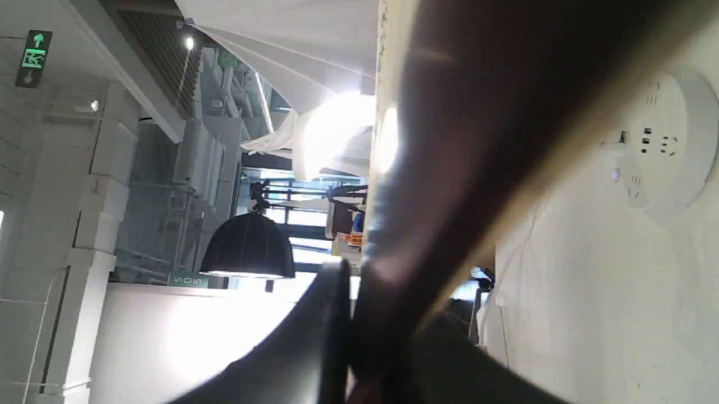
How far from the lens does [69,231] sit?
4023 mm

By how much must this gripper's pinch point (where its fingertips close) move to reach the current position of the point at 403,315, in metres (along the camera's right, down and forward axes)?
(0.006, -0.009, -0.047)

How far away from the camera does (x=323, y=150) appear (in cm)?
33.0

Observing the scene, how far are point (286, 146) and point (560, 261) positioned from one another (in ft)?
7.713

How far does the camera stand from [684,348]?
0.473 metres

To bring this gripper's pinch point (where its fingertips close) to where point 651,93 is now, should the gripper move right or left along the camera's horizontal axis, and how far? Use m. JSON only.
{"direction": "right", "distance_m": 0.282}

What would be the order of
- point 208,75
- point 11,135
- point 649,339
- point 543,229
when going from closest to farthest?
point 649,339 → point 543,229 → point 11,135 → point 208,75

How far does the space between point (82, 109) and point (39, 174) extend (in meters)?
0.634

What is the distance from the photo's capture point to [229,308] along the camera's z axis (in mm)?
4363

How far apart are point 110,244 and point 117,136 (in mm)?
904

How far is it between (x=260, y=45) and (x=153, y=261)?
12.241 feet

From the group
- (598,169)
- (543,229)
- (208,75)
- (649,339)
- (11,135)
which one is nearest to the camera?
(649,339)

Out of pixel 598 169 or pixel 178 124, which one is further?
pixel 178 124

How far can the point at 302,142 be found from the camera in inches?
11.66

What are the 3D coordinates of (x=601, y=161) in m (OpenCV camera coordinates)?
(0.300, -0.014, 0.646)

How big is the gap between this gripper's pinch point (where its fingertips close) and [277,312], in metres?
4.476

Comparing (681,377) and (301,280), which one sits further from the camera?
(301,280)

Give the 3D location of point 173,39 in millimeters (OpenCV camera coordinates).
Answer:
(-1707, -1205, 4609)

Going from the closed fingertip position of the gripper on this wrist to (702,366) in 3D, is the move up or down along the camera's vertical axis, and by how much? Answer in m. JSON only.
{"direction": "down", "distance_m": 0.140}

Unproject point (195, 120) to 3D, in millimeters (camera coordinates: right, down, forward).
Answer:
(-1871, -584, 5693)

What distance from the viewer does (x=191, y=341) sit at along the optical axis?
4200 millimetres

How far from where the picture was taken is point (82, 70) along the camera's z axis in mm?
4116

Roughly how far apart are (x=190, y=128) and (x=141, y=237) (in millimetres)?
1339

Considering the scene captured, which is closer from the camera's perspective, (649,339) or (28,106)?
(649,339)

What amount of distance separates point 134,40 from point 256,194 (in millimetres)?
1610

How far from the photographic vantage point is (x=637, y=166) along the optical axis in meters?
0.515

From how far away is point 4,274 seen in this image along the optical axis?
3855 millimetres
